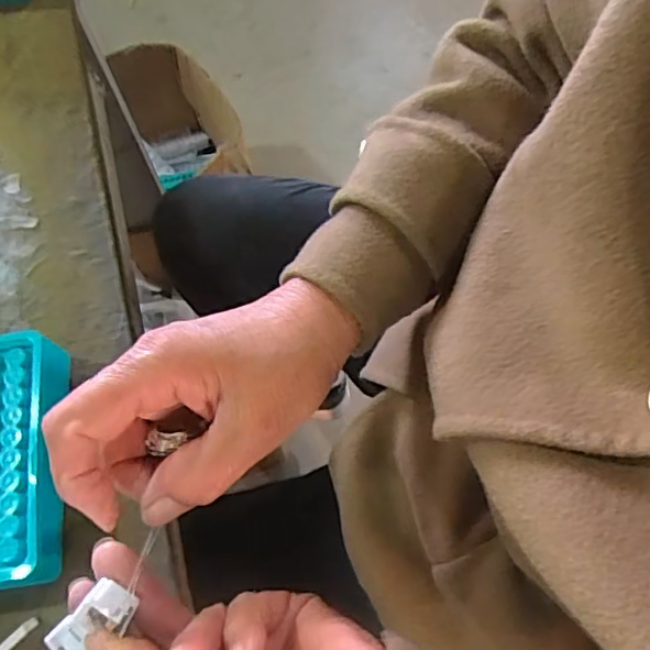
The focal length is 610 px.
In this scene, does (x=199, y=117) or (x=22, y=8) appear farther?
(x=199, y=117)

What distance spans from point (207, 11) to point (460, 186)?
1.41 m

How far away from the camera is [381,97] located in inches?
54.50

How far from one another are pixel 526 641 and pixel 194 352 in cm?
24.6

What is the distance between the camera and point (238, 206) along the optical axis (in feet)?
1.63

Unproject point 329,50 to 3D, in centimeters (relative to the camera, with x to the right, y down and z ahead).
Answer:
(1.2, -63.3, 144.6)

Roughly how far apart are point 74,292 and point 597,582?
1.104 ft

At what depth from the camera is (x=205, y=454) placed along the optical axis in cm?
23.0

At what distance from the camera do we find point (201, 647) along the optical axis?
205 millimetres

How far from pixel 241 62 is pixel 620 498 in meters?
1.50

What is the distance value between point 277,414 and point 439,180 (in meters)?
0.13

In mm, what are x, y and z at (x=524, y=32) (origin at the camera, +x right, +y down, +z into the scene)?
(95, -139, 295)

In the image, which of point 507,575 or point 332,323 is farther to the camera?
point 507,575

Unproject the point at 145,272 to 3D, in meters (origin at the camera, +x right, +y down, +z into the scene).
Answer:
(-0.270, -0.078, 0.937)

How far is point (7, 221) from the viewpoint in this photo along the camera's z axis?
16.14 inches

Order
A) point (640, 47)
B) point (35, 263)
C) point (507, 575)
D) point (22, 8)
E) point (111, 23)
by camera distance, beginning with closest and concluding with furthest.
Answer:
point (640, 47)
point (507, 575)
point (35, 263)
point (22, 8)
point (111, 23)

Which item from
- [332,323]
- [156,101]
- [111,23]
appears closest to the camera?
[332,323]

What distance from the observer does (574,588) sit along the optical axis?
0.18m

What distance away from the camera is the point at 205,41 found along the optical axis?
1497 millimetres

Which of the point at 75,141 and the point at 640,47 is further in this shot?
the point at 75,141

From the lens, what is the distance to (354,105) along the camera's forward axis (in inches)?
54.06

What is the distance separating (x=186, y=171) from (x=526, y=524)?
104.2 cm

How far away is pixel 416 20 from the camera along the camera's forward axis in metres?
1.46
